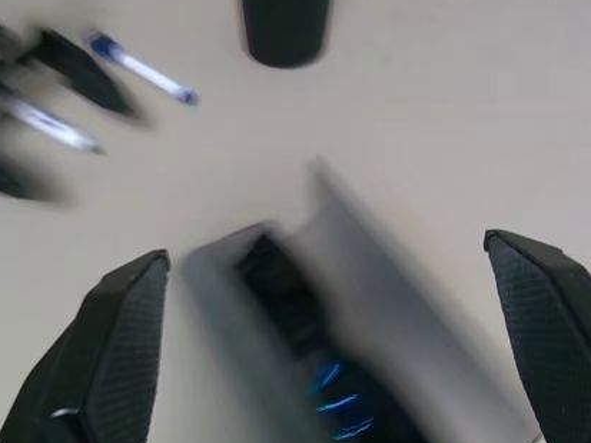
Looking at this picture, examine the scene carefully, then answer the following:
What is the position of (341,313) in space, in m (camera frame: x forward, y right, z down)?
(0.274, 0.022, 0.045)

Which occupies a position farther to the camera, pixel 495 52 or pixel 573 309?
pixel 495 52

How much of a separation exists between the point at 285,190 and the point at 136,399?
22.6cm

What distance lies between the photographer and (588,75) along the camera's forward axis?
0.40 metres

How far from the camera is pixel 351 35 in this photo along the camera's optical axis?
42.0 cm

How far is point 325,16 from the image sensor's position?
38.4 cm

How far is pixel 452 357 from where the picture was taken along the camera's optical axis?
261 millimetres

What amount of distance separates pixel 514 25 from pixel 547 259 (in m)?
0.39

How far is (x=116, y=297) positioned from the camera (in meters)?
0.10

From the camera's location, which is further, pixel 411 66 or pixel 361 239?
pixel 411 66

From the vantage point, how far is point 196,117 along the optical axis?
1.165ft

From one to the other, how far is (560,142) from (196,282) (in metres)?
0.24

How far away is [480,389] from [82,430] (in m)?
0.21

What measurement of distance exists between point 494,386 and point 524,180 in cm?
13.6

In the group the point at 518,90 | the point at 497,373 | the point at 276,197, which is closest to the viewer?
the point at 497,373

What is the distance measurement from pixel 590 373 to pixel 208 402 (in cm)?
18.9

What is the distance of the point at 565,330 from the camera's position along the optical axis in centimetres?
8.9

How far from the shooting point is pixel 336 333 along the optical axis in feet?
0.86

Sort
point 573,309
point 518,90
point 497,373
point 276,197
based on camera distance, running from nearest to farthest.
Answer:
point 573,309, point 497,373, point 276,197, point 518,90

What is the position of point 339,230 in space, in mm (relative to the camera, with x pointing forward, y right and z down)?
(305, 24, 5)

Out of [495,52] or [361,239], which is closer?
[361,239]

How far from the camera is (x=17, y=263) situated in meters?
0.28

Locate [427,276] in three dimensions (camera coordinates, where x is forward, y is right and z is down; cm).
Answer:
(28.9, 6.7, 2.8)
